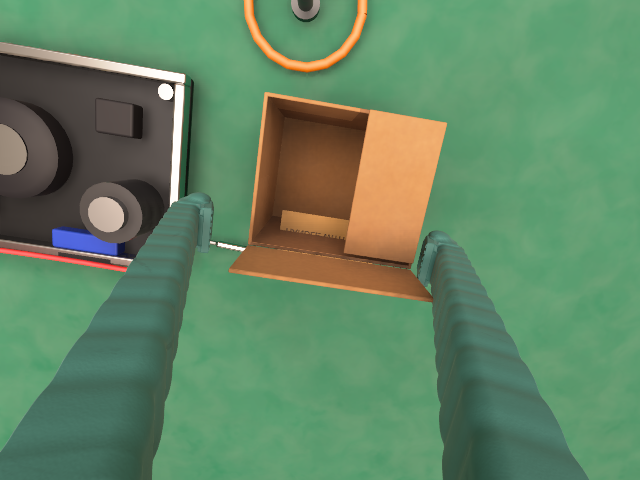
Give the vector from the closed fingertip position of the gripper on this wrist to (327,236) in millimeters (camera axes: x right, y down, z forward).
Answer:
(10, 0, 27)

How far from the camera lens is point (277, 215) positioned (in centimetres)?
39.3

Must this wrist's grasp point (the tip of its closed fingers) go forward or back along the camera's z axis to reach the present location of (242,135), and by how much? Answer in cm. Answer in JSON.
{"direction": "forward", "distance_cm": 6.9}

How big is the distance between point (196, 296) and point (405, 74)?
36.8 centimetres

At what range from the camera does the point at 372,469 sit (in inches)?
19.39

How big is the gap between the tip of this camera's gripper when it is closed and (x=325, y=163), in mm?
114

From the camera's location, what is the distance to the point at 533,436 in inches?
2.99

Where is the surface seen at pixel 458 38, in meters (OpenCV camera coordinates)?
(0.150, -0.218, 0.349)

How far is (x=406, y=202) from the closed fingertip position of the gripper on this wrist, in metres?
0.088

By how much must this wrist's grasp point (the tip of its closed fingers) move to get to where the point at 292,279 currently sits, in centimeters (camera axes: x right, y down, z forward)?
(-1.6, 3.0, -8.9)

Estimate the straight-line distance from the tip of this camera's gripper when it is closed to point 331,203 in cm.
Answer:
9.7

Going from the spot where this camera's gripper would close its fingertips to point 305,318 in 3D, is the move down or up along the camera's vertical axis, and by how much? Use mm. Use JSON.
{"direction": "down", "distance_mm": 108}

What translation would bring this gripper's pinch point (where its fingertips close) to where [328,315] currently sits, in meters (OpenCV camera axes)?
(0.013, 0.104, 0.126)

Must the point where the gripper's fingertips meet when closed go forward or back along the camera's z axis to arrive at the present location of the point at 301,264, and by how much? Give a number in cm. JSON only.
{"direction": "back", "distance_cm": 6.0}

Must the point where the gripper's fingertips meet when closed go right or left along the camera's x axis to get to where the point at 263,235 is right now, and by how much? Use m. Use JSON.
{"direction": "left", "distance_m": 0.050}

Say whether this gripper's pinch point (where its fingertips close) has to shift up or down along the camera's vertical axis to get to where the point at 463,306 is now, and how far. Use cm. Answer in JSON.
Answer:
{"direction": "down", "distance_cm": 3.4}

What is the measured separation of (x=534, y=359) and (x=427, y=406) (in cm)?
16.1

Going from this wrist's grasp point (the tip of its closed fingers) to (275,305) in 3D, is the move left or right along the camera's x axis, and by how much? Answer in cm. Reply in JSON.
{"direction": "left", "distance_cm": 5.6}

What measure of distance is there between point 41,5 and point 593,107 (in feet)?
2.007

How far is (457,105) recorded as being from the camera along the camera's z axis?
1.201 feet
